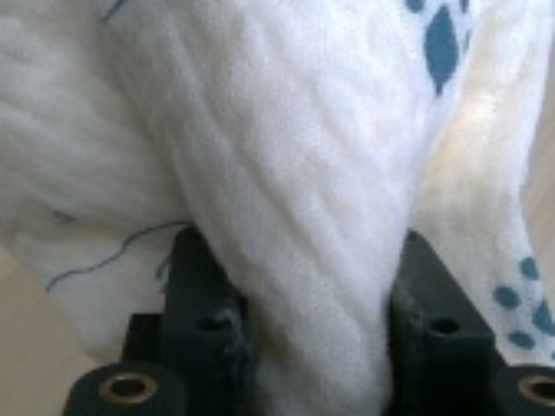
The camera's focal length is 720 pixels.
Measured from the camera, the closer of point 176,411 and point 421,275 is point 176,411.
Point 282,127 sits 77 millimeters from the camera.
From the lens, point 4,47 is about 84 millimeters away.
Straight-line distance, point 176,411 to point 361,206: 30 millimeters.
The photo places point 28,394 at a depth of 198 millimeters.
